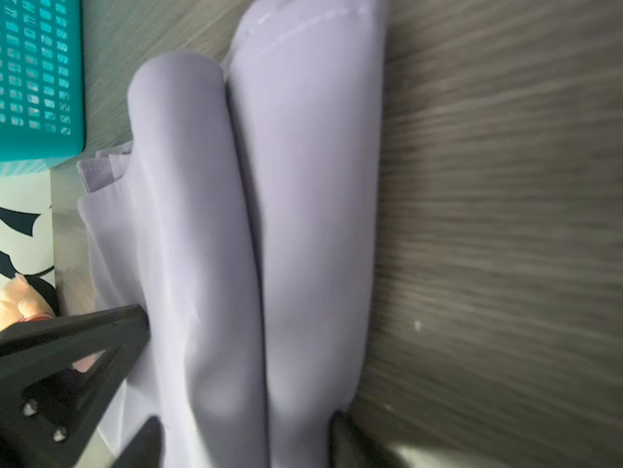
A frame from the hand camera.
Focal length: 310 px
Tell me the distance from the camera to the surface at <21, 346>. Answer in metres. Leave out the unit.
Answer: 0.142
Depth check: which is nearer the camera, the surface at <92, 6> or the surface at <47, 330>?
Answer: surface at <47, 330>
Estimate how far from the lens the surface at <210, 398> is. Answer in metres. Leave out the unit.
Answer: 0.086
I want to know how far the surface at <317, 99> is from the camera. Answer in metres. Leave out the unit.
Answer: 0.077
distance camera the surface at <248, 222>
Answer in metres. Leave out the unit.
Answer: 0.092
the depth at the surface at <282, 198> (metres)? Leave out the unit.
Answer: 0.083
